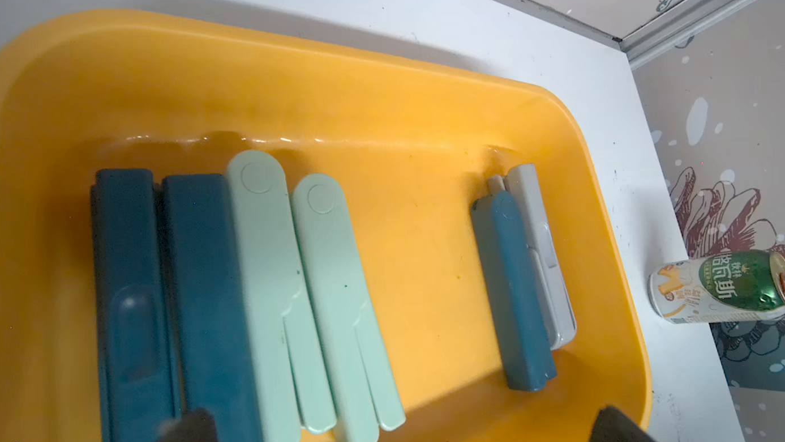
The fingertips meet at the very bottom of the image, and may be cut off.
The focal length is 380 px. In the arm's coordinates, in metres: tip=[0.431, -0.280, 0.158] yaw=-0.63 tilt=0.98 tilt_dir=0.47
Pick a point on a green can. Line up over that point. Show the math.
Green can: pixel (734, 285)
Spot straight below the gripper: (271, 396)
Gap right in the image ≈ 0.424 m
Gap up in the image ≈ 0.082 m
Image right, in the arm's axes = (cos(yaw), sin(yaw)) = (cos(-0.63), sin(-0.63)) = (0.808, -0.589)
Image up, in the arm's axes = (-sin(yaw), cos(yaw)) = (0.589, 0.808)
Move = gap right × image right + gap up × image up = 0.424 × (0.808, -0.589) + 0.082 × (0.589, 0.808) = (0.391, -0.183) m
Target = tip + move = (0.431, -0.280) + (0.391, -0.183) = (0.822, -0.463) m
Length of the move = √(0.391² + (-0.183)²) = 0.432 m
Lined up before moving (within 0.02 m)? 0.432 ≥ 0.02, so no
